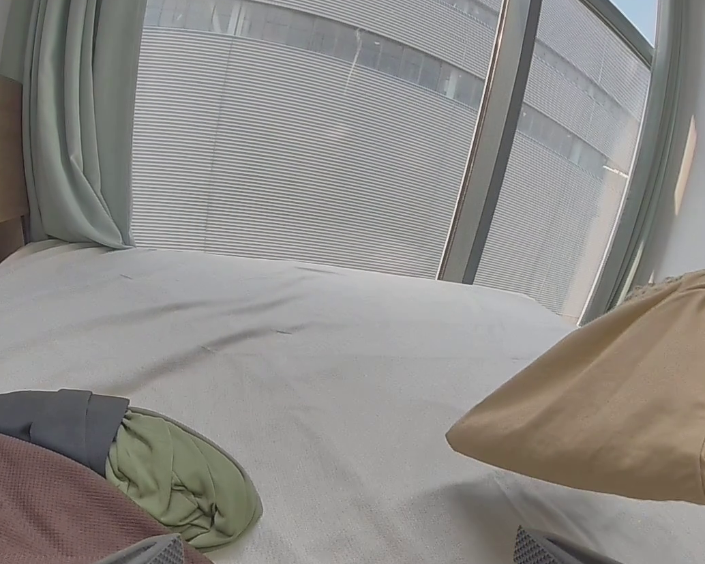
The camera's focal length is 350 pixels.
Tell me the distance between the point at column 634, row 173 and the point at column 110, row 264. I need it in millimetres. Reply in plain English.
The segment joining the point at column 634, row 173 and the point at column 110, row 264 has a length of 2337 millimetres.
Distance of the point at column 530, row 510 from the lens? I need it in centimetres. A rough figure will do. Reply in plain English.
From the lens, the point at column 530, row 510 is about 29 centimetres away.
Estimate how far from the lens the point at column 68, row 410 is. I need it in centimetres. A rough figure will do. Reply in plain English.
The camera is separated from the point at column 68, row 410 by 23 centimetres.
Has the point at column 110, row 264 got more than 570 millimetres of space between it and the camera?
yes
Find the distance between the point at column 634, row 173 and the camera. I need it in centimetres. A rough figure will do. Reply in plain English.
The camera is separated from the point at column 634, row 173 by 162 centimetres.
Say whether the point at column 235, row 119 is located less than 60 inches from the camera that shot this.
yes
